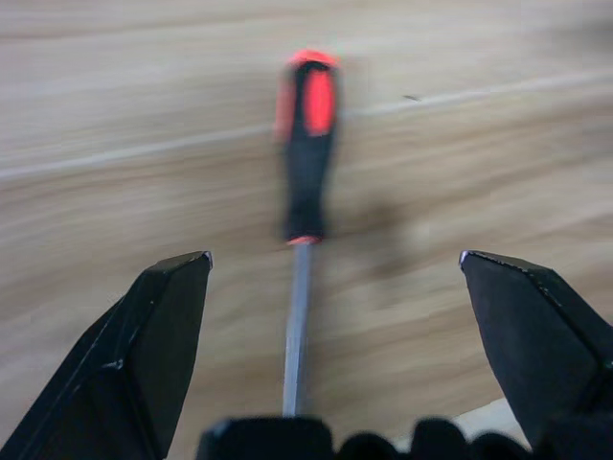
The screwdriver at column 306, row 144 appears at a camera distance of 15.3 centimeters.
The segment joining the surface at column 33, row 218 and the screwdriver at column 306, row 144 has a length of 11.4 centimeters.
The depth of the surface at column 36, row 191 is 15.3 centimeters.
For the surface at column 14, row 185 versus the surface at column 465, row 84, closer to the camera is the surface at column 14, row 185.
